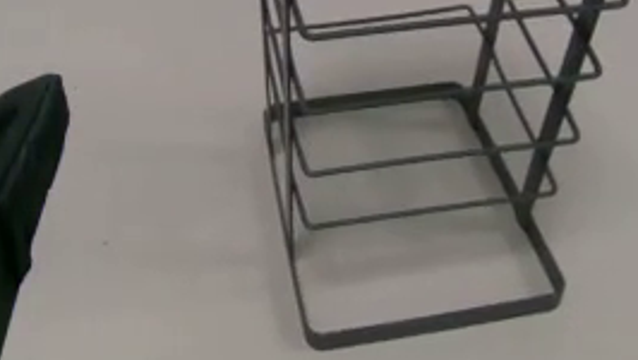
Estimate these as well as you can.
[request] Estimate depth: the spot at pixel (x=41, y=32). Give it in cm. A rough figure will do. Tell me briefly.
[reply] Approximately 49 centimetres.
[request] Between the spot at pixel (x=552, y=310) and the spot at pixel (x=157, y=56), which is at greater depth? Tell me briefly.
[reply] The spot at pixel (x=157, y=56) is deeper.
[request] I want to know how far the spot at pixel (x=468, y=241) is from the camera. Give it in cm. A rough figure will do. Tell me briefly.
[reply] Maybe 37 centimetres.
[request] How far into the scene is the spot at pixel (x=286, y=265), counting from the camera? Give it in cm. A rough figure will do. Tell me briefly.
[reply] Maybe 36 centimetres.
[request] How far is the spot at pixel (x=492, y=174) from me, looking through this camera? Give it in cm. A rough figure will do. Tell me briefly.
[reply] Around 40 centimetres.
